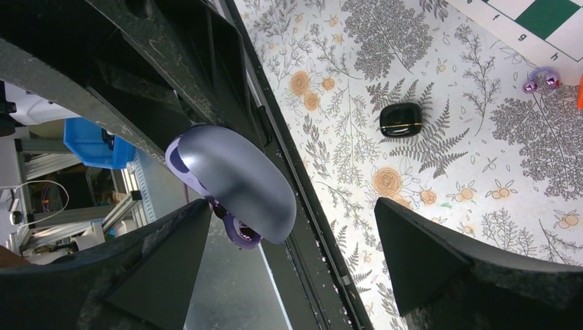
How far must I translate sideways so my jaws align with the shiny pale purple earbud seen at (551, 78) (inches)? 10.1 right
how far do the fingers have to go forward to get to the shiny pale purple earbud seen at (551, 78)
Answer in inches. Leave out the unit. 6.9
